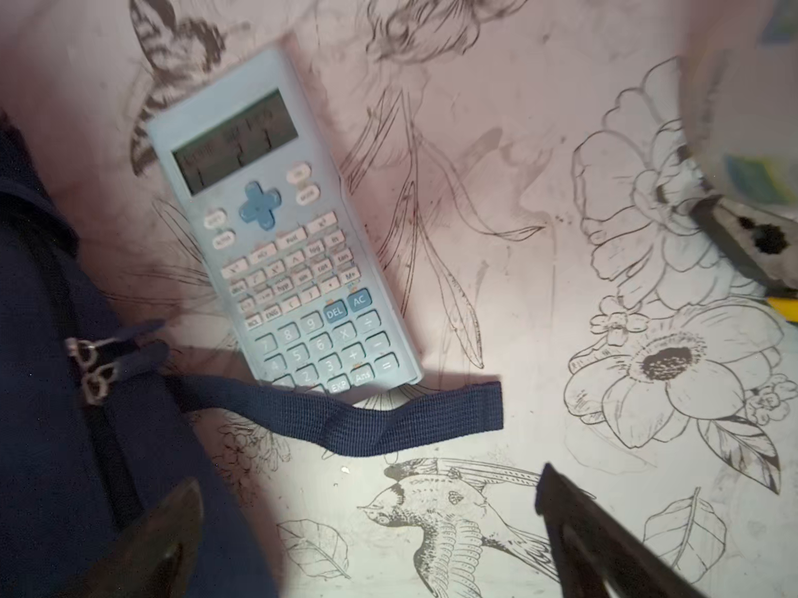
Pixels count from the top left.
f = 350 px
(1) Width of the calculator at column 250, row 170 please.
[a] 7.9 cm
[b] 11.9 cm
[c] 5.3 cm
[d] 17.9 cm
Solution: [a]
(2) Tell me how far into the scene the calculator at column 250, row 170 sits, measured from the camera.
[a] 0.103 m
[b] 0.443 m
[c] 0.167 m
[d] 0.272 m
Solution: [c]
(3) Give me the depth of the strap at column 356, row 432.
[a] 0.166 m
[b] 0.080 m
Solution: [a]
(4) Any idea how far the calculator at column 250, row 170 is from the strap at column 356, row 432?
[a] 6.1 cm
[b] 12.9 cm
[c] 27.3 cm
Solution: [b]
